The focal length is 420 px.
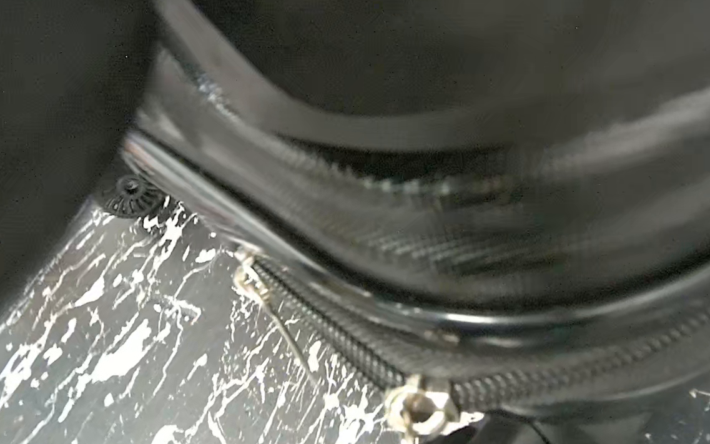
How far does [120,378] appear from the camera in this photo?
0.894 ft

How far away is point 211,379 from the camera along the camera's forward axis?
0.24 metres

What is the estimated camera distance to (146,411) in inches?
9.86

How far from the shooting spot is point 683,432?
5.30 inches

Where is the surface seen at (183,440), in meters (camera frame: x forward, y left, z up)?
(0.228, 0.087, -0.106)

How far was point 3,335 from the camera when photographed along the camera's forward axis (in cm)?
35.2

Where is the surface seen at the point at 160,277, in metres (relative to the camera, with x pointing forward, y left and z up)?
(0.311, 0.132, -0.037)

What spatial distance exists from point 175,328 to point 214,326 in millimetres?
30

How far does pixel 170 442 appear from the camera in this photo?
231 millimetres

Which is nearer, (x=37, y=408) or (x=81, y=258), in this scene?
(x=37, y=408)

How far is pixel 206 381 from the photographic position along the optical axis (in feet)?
0.80

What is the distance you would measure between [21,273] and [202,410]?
18.9cm

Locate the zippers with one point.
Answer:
[571,372]

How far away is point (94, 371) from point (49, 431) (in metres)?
0.04

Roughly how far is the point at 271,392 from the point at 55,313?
21.4cm

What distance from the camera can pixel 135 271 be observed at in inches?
12.85
